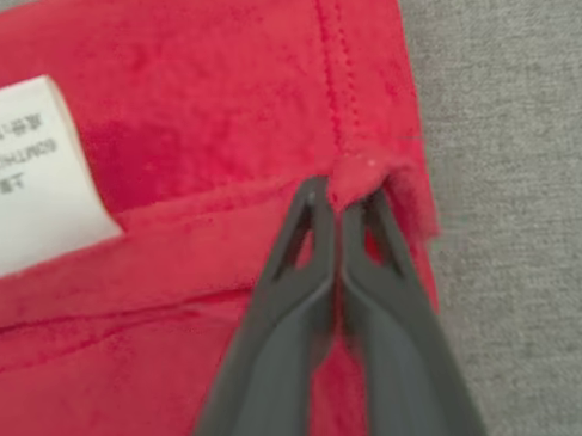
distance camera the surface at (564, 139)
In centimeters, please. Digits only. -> 12.3
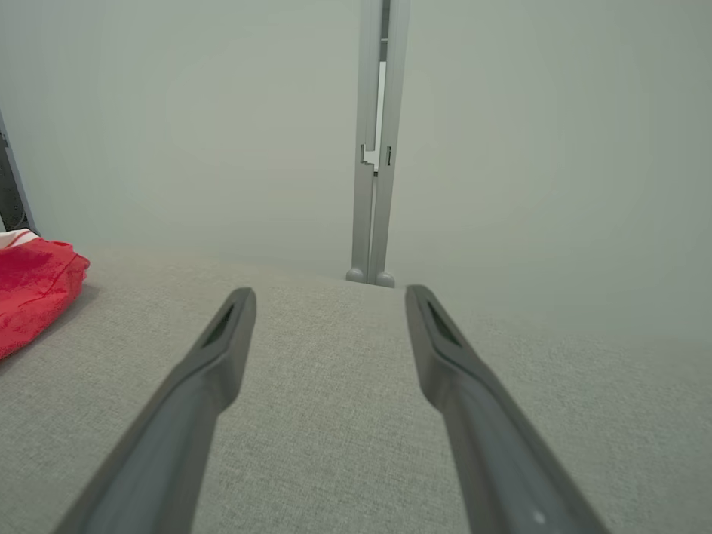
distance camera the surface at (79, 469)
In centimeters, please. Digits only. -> 22.2
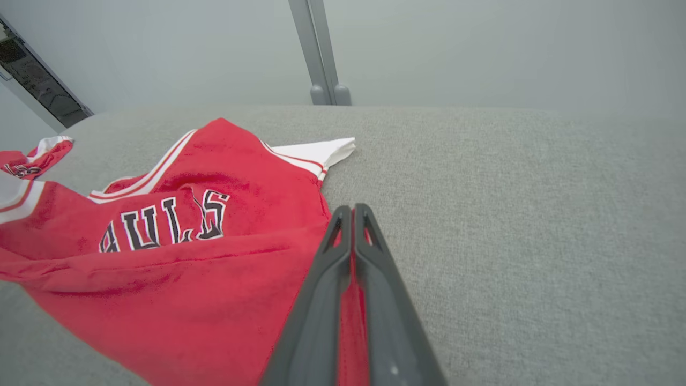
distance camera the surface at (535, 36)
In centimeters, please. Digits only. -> 48.6
